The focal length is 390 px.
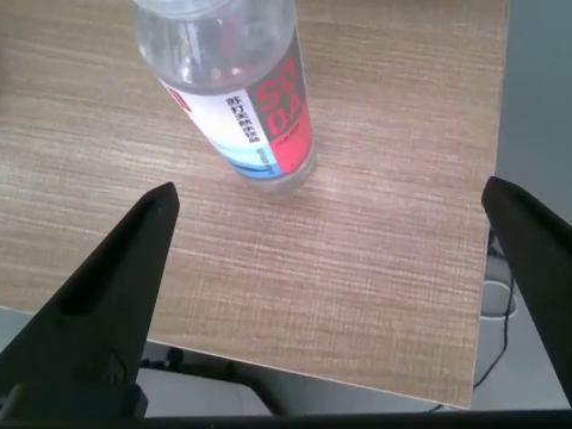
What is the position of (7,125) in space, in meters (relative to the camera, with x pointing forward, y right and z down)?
(0.312, -0.221, -0.071)

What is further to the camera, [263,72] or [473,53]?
[473,53]

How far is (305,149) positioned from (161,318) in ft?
0.490

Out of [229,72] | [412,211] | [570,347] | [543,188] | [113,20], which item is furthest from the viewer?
[543,188]

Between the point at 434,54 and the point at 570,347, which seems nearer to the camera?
the point at 570,347

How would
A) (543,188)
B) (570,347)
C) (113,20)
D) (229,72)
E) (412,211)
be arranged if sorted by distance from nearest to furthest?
(570,347), (229,72), (412,211), (113,20), (543,188)

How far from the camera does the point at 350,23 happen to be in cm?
29.5

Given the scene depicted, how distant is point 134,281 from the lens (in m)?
0.089

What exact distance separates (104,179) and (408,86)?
0.233 m

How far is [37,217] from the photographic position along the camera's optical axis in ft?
0.955

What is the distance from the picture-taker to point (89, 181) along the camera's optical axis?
292 millimetres

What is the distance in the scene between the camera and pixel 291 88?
152mm

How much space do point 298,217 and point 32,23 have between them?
28.6 centimetres

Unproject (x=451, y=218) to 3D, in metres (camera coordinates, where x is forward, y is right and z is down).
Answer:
(0.252, 0.109, 0.003)

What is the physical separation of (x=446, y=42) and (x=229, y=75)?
226 mm

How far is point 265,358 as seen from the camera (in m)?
0.249

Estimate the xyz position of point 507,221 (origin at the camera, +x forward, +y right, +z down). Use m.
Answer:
(0.103, 0.060, 0.002)

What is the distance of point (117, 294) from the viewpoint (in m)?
0.081

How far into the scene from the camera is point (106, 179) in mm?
291

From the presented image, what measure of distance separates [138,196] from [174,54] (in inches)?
7.38

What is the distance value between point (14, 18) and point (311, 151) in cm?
29.6

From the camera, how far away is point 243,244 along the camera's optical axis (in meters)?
0.267
